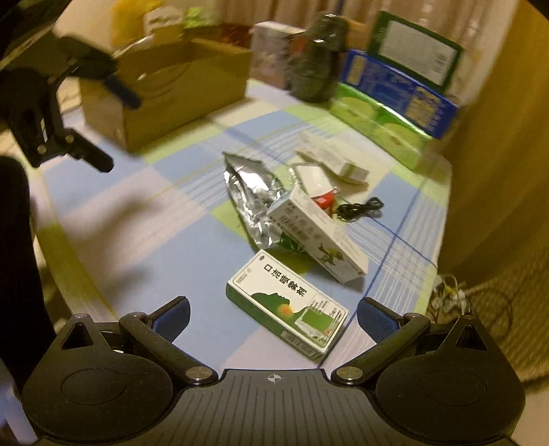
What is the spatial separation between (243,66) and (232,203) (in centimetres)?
36.0

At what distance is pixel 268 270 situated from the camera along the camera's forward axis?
0.254 meters

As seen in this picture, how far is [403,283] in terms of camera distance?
31.6 centimetres

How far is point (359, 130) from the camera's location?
21.87 inches

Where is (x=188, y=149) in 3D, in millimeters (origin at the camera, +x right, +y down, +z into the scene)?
(-145, -152, 408)

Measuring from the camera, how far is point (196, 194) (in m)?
0.346

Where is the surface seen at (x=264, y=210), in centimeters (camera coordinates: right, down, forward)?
(-0.9, -3.1, 30.4)

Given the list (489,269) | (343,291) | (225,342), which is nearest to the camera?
(225,342)

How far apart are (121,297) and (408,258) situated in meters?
0.385

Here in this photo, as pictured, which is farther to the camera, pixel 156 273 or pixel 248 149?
pixel 248 149

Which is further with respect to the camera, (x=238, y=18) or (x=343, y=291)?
(x=238, y=18)

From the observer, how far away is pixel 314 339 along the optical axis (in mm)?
217

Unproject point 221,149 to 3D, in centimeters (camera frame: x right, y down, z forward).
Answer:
(-8.9, -15.2, 42.1)

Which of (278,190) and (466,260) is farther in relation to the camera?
(466,260)

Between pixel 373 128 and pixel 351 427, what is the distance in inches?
23.90

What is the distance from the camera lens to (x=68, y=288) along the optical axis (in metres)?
0.222

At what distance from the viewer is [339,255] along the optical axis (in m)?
0.266

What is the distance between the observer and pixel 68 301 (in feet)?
0.698

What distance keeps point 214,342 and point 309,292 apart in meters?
0.106

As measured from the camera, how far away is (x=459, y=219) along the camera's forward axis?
67.4cm

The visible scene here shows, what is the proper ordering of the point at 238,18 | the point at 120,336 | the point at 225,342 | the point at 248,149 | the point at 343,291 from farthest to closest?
the point at 238,18 → the point at 248,149 → the point at 343,291 → the point at 225,342 → the point at 120,336

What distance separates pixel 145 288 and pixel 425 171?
2.005 ft

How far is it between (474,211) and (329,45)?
648mm
